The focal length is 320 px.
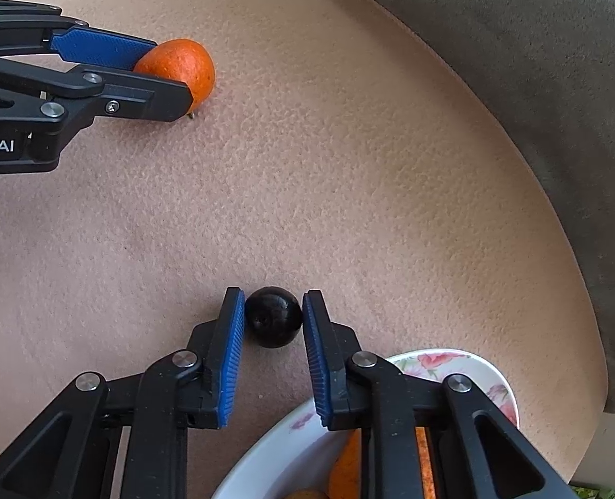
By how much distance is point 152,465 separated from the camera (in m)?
0.04

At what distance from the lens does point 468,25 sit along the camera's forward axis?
142mm

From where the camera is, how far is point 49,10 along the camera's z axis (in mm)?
82

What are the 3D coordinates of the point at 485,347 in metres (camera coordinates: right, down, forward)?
(0.110, 0.062, 0.168)

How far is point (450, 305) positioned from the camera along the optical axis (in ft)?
0.54

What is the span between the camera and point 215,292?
0.13m

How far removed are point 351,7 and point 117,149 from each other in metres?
0.19

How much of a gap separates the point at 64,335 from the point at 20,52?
0.428ft

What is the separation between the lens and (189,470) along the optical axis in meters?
0.11

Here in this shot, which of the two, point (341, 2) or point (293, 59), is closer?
point (293, 59)

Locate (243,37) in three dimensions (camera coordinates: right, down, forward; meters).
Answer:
(-0.035, -0.126, 0.156)

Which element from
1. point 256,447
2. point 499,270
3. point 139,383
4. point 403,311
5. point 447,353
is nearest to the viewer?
point 139,383

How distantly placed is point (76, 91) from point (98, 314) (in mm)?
87

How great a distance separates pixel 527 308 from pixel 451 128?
0.447ft

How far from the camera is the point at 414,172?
0.564 feet

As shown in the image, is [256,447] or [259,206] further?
[259,206]

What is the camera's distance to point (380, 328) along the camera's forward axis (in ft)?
0.49

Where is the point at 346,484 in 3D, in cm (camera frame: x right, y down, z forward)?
(1.8, 9.3, 10.0)

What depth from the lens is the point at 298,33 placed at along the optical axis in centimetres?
16.8

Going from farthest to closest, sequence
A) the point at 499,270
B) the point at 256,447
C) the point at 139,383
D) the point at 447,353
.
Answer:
1. the point at 499,270
2. the point at 447,353
3. the point at 256,447
4. the point at 139,383

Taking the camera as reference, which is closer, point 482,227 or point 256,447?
point 256,447

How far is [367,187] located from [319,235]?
1.49 inches

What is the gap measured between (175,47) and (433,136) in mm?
156
